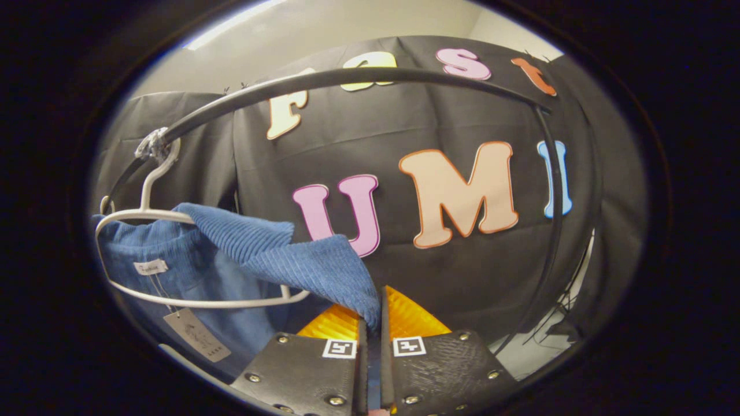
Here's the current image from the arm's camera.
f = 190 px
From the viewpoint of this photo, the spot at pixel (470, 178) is 48.0cm away.
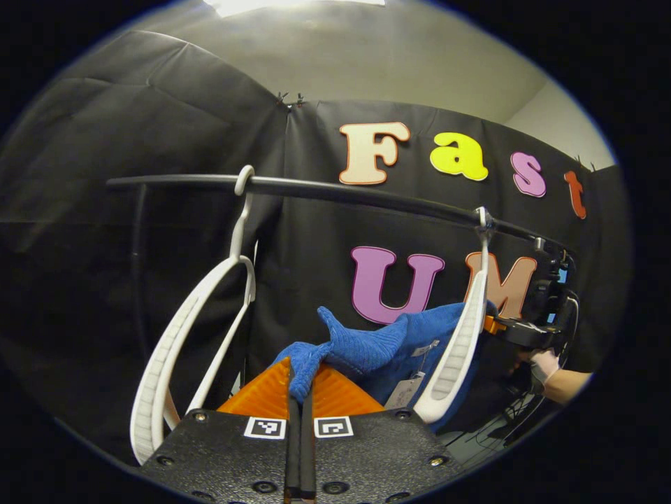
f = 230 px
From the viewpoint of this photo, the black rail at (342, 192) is 18.6cm away.
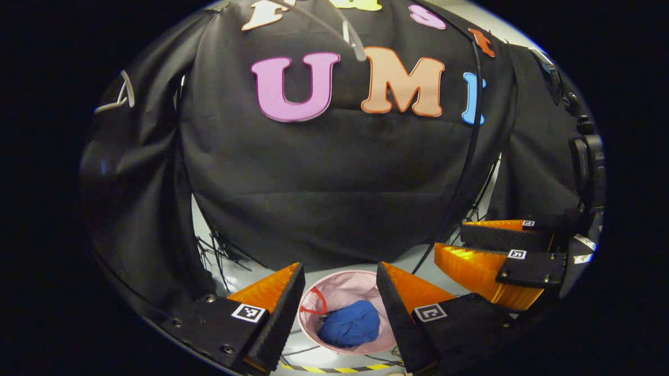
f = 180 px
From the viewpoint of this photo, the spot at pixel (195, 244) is 56.4cm away.
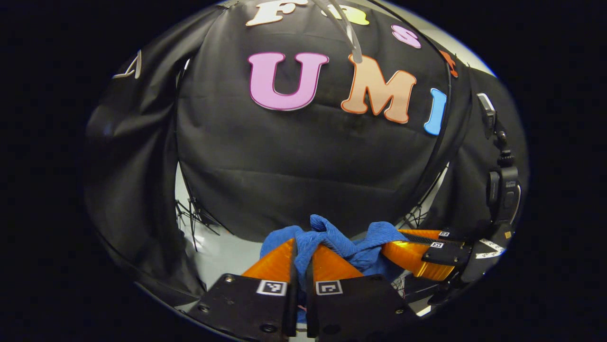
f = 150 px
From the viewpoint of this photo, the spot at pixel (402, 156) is 60.6cm away.
